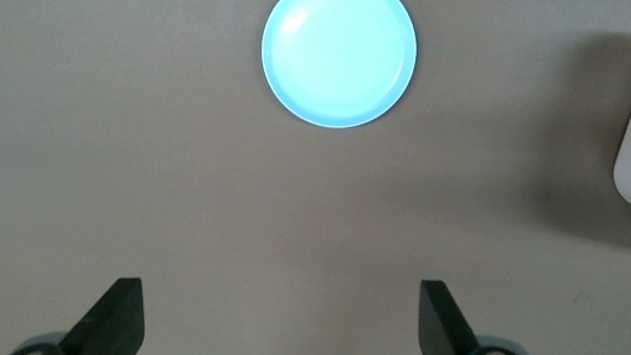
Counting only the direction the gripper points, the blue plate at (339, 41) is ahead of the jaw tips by 42 cm.
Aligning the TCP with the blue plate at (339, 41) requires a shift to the right.
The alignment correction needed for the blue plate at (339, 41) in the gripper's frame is 5 cm to the right and 13 cm up.
